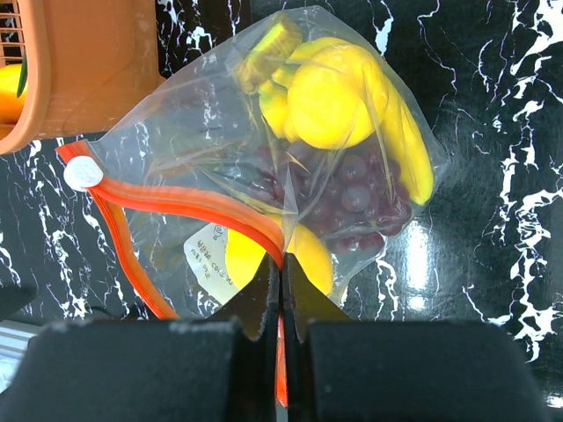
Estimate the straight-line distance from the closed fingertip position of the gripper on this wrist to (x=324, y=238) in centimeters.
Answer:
10.9

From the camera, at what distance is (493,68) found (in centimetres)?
28.3

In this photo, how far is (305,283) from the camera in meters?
0.107

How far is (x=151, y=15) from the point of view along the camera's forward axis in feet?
1.128

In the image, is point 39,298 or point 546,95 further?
point 39,298

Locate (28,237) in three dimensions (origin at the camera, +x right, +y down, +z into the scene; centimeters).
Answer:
(-40.7, 3.7, 54.1)

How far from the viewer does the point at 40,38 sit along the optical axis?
0.745 feet

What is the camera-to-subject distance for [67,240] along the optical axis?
512 millimetres

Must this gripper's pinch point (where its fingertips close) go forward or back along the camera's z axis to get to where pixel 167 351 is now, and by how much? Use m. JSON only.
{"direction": "back", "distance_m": 0.117}

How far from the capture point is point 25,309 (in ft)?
1.948

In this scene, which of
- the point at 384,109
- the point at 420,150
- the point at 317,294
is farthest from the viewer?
the point at 420,150

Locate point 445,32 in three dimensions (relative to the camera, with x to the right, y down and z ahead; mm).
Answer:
(136, -154, 288)

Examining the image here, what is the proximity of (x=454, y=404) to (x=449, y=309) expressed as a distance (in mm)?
359

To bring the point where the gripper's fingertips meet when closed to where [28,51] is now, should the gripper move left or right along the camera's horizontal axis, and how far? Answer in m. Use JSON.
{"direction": "left", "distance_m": 0.168}

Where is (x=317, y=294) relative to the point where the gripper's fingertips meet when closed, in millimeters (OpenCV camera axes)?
(11, 3, -52)

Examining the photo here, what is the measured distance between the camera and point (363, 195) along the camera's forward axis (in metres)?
0.259

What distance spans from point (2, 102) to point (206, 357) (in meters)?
0.486

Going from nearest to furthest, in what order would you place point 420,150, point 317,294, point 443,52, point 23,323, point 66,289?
point 317,294, point 420,150, point 443,52, point 66,289, point 23,323

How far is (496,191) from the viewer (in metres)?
0.305

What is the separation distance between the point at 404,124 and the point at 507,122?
4.40 inches

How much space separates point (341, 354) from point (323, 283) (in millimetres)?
214

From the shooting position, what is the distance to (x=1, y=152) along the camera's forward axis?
264 mm

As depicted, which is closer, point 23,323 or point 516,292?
point 516,292

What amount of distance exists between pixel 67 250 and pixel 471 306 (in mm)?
546

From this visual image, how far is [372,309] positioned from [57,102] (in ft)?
1.137

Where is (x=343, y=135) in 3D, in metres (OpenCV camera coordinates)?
(0.040, -0.054, 0.235)

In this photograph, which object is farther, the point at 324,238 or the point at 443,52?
the point at 443,52
